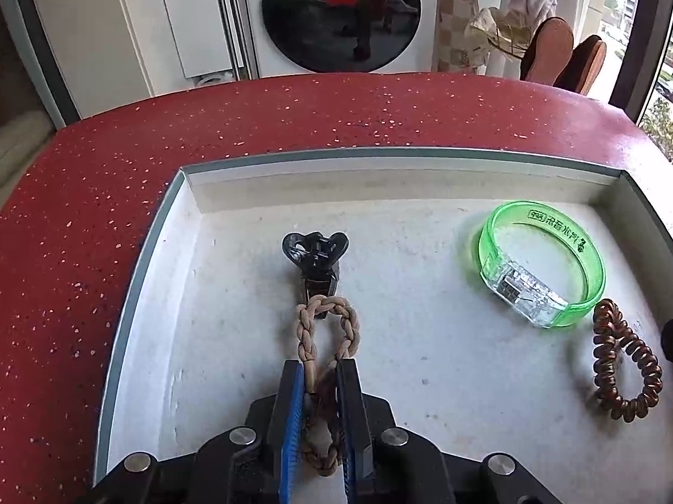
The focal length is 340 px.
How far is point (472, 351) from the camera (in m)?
0.136
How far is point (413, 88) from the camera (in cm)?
28.5
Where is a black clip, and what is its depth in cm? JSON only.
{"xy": [316, 254], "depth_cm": 14.4}
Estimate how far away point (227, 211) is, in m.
0.192
